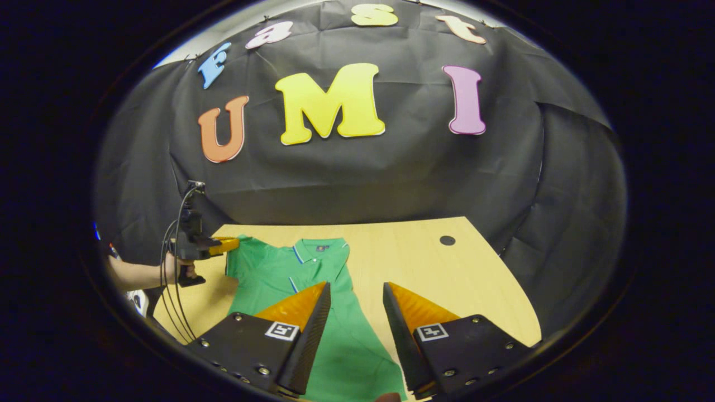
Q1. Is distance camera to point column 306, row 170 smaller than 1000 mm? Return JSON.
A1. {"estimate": true}

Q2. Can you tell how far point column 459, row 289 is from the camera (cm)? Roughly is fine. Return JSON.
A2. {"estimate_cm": 33}

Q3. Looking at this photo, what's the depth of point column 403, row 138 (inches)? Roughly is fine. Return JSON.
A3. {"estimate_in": 20}

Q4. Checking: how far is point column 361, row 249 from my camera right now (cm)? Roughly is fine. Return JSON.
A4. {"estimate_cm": 52}

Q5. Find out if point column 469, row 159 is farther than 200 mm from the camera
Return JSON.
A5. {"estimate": true}

